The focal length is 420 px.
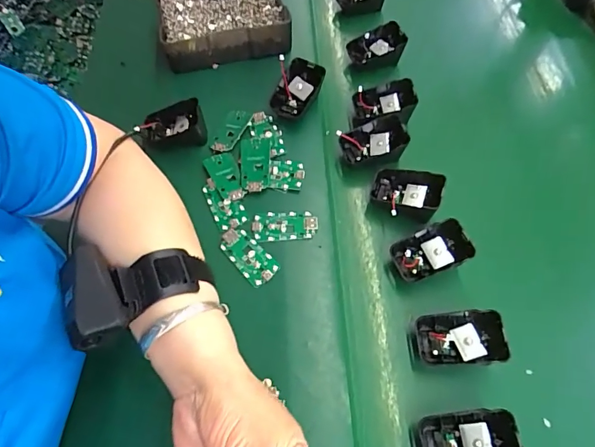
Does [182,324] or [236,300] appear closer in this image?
[182,324]

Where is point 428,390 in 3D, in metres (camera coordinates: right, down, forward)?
(0.113, 0.144, 0.364)

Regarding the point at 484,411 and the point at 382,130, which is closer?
the point at 484,411

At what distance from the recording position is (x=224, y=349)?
27.2cm

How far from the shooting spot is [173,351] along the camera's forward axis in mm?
268

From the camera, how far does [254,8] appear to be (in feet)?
1.849

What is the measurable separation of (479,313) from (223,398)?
0.757ft

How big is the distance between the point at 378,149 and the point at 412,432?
28.1 cm

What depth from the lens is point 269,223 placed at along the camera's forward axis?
1.396 feet

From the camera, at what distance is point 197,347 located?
0.876 feet

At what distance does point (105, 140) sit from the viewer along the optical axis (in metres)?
0.318

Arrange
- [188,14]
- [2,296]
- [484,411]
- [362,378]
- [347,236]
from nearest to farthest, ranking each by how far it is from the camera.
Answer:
1. [2,296]
2. [484,411]
3. [362,378]
4. [347,236]
5. [188,14]

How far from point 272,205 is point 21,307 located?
0.243 metres

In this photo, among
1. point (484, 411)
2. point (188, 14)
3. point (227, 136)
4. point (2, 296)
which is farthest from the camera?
point (188, 14)

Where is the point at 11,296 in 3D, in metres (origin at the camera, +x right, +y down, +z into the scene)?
(-0.168, 0.043, 0.243)

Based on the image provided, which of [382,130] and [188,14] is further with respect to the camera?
[188,14]

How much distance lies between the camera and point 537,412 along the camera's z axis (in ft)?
1.165

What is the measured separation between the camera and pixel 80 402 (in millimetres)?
331

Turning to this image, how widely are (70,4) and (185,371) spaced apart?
861mm

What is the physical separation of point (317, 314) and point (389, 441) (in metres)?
0.116

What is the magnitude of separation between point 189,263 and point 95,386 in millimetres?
140

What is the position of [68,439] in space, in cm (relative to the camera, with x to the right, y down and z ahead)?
(-18.0, 16.9, 32.4)

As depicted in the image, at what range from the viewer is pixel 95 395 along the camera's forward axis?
335 millimetres
